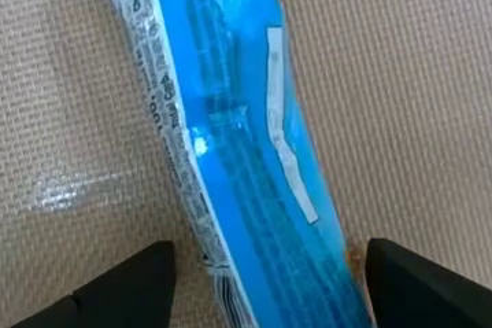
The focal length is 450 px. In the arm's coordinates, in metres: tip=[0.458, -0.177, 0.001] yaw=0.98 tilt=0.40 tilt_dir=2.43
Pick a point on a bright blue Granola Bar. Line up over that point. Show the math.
Bright blue Granola Bar: at (237, 166)
Where the gripper would land: (274, 261)
Offset right in the picture ≈ -0.010 m
Offset up in the picture ≈ 0.022 m
Picture right, in the arm's axes = (cos(yaw), sin(yaw)) = (cos(0.98), sin(0.98)) = (0.557, 0.830)
Picture up, in the arm's axes = (-sin(yaw), cos(yaw)) = (-0.830, 0.557)
Move = offset right × picture right + offset up × picture up = -0.010 × (0.557, 0.830) + 0.022 × (-0.830, 0.557) = (-0.024, 0.004) m
New position = tip + move = (0.458, -0.177) + (-0.024, 0.004) = (0.434, -0.173) m
Distance to move = √((-0.024)² + 0.004²) = 0.024 m
Already lined up (within 0.02 m)? 0.024 ≥ 0.02, so no
